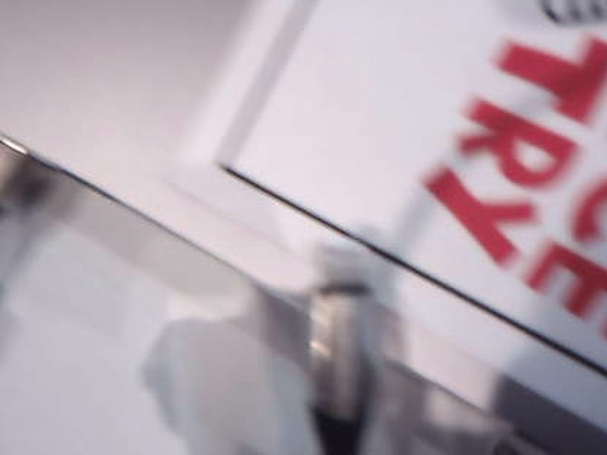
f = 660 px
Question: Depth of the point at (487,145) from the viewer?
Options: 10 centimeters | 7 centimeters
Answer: 10 centimeters

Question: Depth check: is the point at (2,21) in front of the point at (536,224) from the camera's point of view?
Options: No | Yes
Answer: No

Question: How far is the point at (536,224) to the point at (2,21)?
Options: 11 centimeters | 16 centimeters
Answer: 11 centimeters

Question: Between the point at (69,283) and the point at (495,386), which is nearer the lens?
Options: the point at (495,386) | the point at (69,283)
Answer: the point at (495,386)

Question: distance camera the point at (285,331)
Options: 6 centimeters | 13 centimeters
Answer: 13 centimeters

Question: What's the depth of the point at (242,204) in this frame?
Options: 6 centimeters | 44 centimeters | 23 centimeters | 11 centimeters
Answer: 11 centimeters

